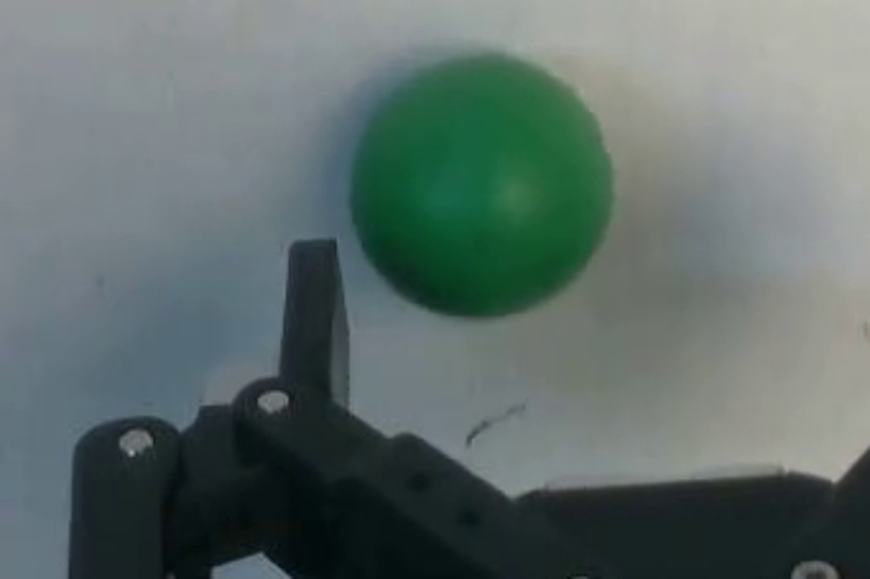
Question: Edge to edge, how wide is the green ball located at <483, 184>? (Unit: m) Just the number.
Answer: 0.043

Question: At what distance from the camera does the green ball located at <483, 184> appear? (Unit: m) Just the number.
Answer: 0.243

